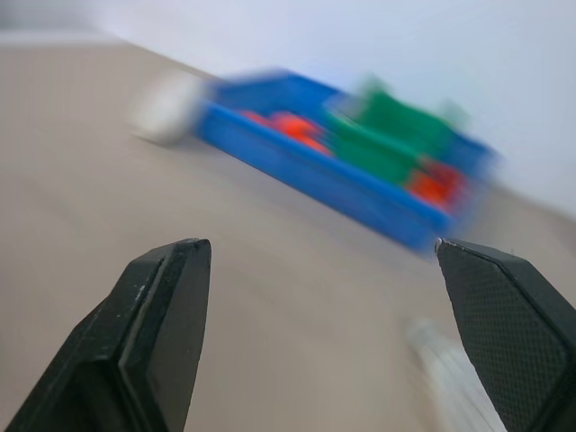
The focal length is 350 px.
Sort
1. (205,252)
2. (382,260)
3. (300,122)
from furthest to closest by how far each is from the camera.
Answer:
(300,122) → (382,260) → (205,252)

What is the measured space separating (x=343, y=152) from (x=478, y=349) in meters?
0.369

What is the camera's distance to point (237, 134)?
1.327ft

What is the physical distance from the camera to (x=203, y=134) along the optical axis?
0.432m

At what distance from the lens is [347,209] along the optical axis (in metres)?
0.373

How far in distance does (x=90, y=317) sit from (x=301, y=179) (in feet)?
1.103

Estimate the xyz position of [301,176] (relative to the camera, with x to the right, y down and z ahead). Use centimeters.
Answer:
(1.3, -4.3, 38.6)

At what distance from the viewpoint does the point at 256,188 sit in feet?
1.283

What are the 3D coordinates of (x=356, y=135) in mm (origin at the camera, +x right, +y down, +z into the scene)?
(76, -92, 401)

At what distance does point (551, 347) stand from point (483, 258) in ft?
0.078

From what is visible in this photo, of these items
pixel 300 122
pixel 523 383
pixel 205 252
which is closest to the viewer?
pixel 523 383

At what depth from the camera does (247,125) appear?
1.282ft

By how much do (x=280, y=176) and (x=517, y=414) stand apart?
0.351 meters

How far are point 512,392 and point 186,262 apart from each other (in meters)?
0.071

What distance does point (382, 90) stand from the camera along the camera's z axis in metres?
0.496

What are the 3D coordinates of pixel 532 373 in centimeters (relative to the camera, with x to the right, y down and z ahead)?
(4.4, 2.8, 6.3)

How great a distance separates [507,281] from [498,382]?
21 millimetres

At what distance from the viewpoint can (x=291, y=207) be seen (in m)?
0.372

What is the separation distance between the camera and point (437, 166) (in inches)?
17.91

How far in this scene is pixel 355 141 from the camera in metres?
0.411

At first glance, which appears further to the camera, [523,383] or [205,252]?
[205,252]

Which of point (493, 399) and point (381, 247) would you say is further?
point (381, 247)
